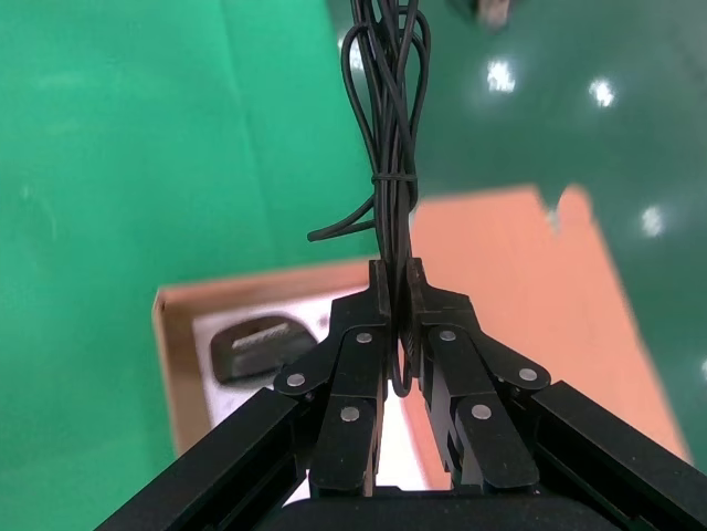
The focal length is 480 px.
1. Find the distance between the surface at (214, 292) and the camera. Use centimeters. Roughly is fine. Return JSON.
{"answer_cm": 31}
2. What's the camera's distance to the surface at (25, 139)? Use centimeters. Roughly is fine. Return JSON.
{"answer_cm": 33}
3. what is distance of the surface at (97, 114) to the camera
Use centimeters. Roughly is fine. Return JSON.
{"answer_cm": 36}
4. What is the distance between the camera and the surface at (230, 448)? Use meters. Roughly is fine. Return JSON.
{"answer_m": 0.08}
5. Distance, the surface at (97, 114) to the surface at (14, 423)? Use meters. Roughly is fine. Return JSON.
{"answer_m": 0.22}
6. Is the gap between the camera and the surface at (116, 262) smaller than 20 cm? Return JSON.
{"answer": false}
